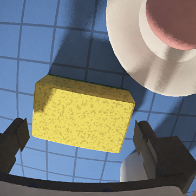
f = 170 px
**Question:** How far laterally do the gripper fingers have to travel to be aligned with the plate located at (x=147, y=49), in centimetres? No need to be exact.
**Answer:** Right 7 centimetres

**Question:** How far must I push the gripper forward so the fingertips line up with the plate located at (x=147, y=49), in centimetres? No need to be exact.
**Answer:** ~5 centimetres

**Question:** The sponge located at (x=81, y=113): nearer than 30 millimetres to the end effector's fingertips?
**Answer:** Yes

